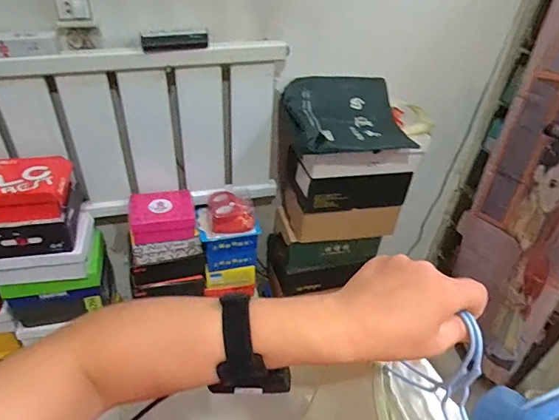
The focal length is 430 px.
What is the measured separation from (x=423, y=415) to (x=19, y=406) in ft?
1.214

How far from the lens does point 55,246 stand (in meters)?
1.019

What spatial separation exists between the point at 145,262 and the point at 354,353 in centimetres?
99.5

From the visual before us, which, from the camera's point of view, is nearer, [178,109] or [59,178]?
[59,178]

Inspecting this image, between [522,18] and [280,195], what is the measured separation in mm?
914

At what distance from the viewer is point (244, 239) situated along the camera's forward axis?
4.126ft

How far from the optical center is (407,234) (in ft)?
5.898

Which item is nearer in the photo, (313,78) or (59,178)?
(59,178)

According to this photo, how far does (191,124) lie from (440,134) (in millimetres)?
905

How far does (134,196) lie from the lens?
1.192 meters

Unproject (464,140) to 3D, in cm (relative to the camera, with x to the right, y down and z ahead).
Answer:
(66.4, -25.2, 156.8)

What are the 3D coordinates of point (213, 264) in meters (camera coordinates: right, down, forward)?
(-0.202, 0.166, 1.295)

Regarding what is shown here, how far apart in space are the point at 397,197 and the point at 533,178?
1.358 ft

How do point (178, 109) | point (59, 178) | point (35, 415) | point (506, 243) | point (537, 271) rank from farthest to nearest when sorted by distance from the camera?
point (506, 243), point (537, 271), point (178, 109), point (59, 178), point (35, 415)

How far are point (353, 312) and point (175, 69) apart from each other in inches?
36.33

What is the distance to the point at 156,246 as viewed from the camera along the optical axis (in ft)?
3.908

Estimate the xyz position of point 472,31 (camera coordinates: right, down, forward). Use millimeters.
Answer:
(602, -558, 1361)

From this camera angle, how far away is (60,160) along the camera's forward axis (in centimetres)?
103.5

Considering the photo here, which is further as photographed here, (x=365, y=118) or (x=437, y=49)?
(x=437, y=49)

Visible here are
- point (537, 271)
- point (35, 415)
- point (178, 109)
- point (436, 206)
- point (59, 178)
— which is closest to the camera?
point (35, 415)

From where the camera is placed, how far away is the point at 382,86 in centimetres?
125.3

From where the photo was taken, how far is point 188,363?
30.4 cm

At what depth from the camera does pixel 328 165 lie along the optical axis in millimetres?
1186
